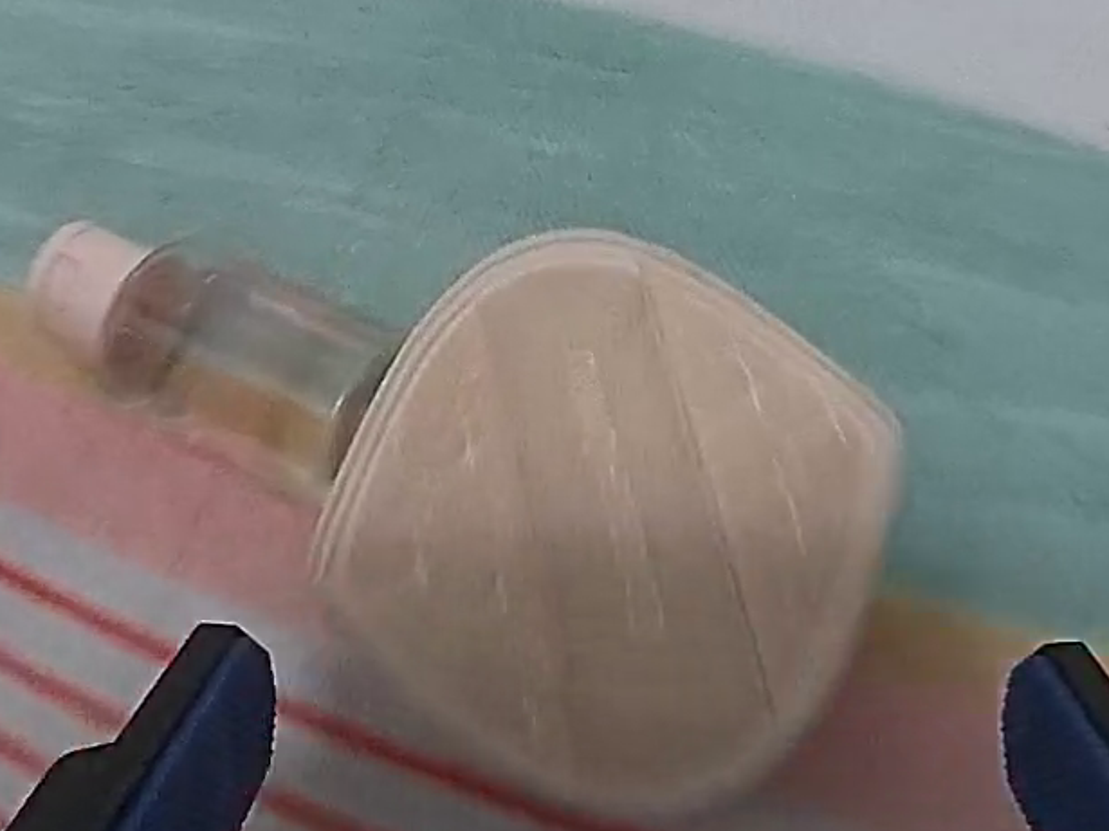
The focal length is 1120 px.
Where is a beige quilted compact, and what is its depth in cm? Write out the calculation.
Position in the image: (606, 512)
Endpoints: (375, 391), (848, 661)
Span in the image = √((848 - 375)² + (661 - 391)²) = 545 px
Real span ≈ 6.3 cm
Distance = focal length · real span / span in the image = 1120 · 6.3 / 545 = 12.9 cm
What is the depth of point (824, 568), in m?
0.121
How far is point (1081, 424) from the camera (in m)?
0.160
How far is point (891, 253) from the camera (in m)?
0.173
